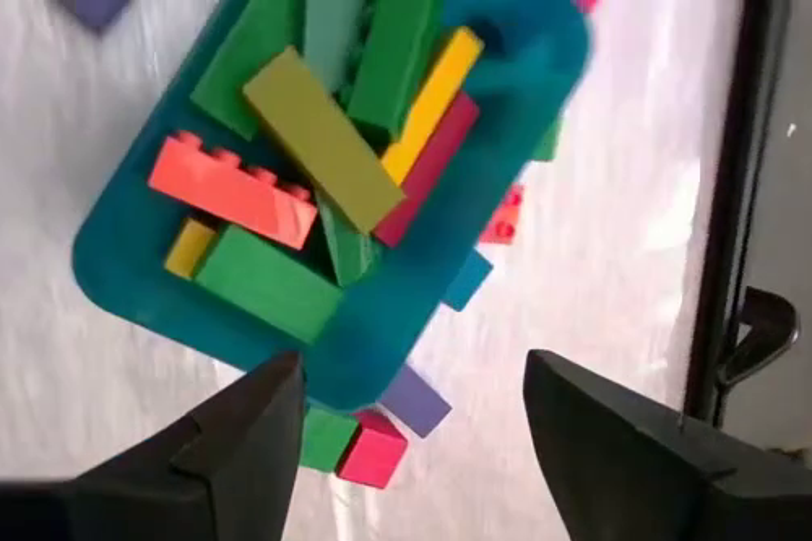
1. Question for the scene: gripper goes 7.5cm ahead in its facing direction — is the teal tray at 328,212 still beyond it?
Yep
2. what's the in-plane offset to the teal tray at 328,212 from the tool tip's line
Report lengths in centimetres. Reply in plain English.
Adjust 2cm to the left and 1cm up.
